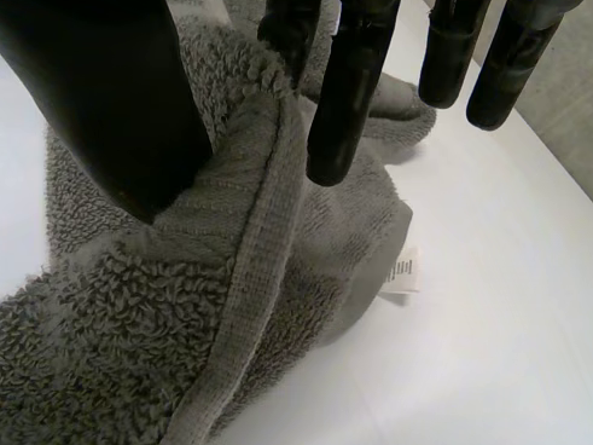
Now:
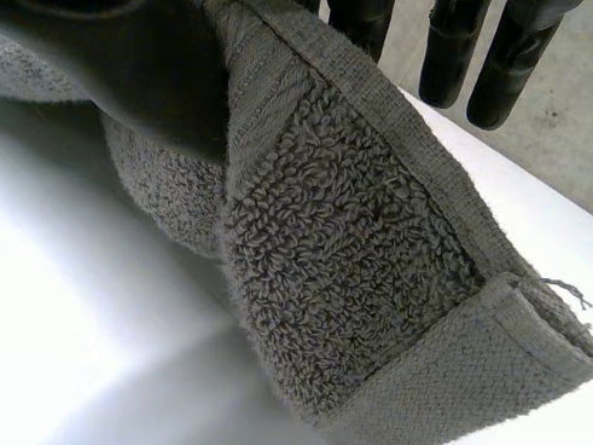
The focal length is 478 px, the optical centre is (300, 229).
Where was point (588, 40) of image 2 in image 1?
out of view
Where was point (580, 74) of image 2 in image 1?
out of view
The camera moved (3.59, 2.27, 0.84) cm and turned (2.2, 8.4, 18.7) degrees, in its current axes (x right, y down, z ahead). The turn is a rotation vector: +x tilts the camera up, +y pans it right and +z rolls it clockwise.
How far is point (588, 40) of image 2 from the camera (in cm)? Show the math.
In image 1: out of view, so can't triangulate
Depth by eye ≈ 56.1 cm
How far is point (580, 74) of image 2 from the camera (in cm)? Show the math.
In image 1: out of view, so can't triangulate
Depth by eye ≈ 57.5 cm
